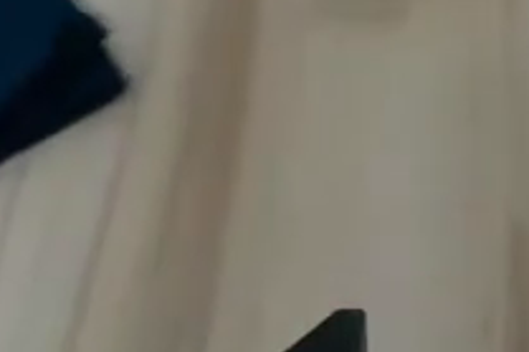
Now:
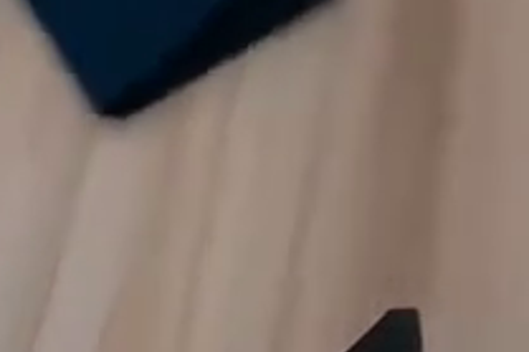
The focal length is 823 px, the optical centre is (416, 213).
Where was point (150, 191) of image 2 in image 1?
out of view
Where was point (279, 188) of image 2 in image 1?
[56, 282]
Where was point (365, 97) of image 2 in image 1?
[150, 190]
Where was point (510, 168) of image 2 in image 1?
[284, 259]
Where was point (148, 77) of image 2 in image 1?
out of view
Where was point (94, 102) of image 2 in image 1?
out of view
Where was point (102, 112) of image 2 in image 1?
out of view
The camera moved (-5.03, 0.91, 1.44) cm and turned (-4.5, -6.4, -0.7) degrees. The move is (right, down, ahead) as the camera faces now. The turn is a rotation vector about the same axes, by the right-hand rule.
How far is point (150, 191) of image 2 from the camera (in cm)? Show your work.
Match in image 1: out of view, so can't triangulate
Depth ≈ 32.0 cm
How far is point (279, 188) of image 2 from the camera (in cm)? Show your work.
Match in image 1: (56, 282)
Lens distortion: small
Without the rotation = (56, 282) rotated by (4.5, 6.4, 0.7) degrees = (161, 212)
Disparity in x = 161 - 279 = -118 px
Pixels from centre = 161 - 416 = -255 px
Depth = (focal length × move right - pixels from centre × move ahead) / disparity = (823 × (-5.03) - (-255) × 1.44) / (-118) = (-4139.69 - (-367.2)) / (-118) = -3772.49 / (-118) = 32.0 cm
